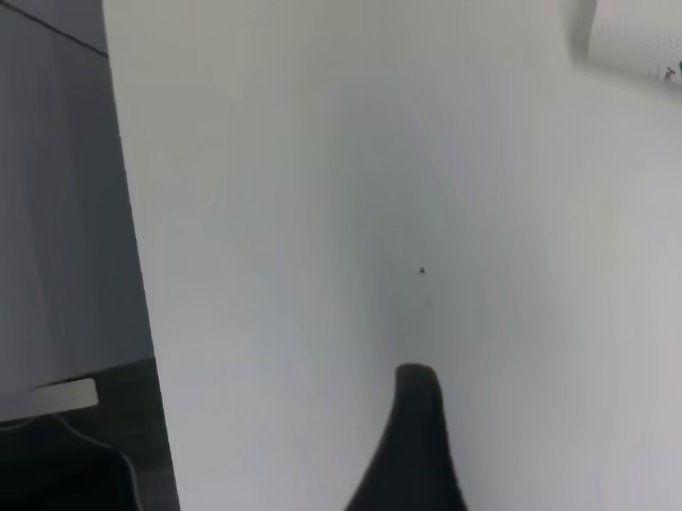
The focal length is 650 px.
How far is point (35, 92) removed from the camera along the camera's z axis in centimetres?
82.5

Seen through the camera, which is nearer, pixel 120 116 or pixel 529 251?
pixel 529 251

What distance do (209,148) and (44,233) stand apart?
1.453ft

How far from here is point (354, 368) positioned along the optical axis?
467 millimetres

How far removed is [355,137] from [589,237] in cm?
17.4

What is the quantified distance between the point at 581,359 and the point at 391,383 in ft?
0.42

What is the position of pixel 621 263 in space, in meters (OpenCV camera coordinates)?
(0.175, 0.000, 0.421)

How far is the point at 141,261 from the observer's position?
51.0 cm

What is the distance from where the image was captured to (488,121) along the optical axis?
444 millimetres

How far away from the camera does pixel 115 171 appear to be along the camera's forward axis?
96.5cm

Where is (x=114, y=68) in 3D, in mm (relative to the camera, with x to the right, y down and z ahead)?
(-184, -154, 519)

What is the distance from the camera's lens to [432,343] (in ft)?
1.48

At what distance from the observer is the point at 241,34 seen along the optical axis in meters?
0.49

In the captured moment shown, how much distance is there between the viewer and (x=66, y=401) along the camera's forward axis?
140.1 cm

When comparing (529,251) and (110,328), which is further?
(110,328)

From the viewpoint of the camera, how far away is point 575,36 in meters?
0.43

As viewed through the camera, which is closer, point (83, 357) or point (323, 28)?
point (323, 28)

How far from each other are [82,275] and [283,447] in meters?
0.54

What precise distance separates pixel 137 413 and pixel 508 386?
1158mm

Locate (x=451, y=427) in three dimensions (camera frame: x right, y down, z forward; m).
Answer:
(0.071, 0.113, 0.448)

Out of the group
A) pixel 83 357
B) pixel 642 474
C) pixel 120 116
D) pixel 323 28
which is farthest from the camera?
pixel 83 357

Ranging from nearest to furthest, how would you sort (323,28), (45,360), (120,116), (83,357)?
(323,28)
(120,116)
(45,360)
(83,357)

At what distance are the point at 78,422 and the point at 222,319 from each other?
1133 millimetres
